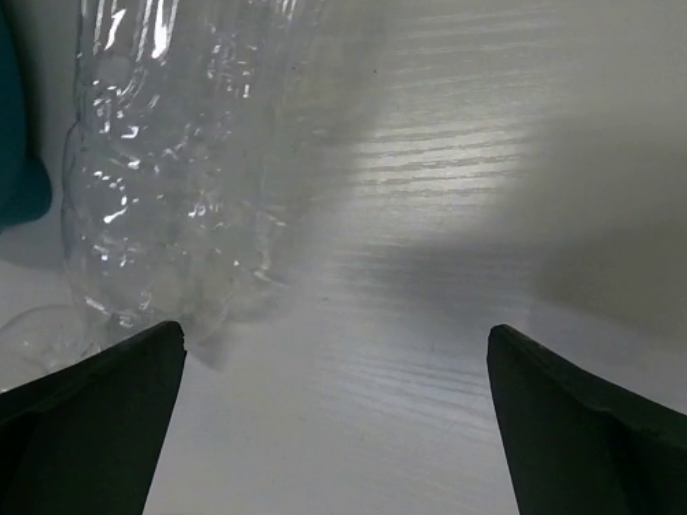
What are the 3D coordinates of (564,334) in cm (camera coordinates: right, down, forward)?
(6.5, 2.3, 15.7)

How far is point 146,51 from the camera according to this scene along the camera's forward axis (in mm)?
222

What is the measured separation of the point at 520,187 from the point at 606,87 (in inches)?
1.33

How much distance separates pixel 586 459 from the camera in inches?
3.31

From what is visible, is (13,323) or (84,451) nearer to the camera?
(84,451)

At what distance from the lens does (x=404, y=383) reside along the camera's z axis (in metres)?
0.191

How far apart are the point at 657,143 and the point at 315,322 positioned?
0.419ft

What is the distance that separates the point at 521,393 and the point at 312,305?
0.337 ft

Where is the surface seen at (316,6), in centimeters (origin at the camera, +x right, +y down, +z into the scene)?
(-0.9, -8.1, 17.6)

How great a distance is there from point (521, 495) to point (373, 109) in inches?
4.67

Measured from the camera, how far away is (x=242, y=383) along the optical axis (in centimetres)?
23.8

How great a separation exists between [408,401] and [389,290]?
0.136 feet

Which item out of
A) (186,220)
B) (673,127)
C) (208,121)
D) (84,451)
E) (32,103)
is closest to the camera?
(84,451)

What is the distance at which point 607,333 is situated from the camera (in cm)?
15.0

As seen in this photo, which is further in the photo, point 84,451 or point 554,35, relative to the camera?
point 554,35

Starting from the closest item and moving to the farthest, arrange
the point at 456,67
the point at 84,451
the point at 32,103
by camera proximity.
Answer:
the point at 84,451
the point at 456,67
the point at 32,103

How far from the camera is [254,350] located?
0.750 ft

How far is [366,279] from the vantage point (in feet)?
0.622

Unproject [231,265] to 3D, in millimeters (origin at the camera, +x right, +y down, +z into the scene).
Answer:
(-46, 4, 225)

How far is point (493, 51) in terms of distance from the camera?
149 mm

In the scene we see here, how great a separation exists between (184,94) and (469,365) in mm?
150

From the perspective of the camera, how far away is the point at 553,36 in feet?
0.461

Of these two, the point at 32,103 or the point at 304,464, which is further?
the point at 32,103
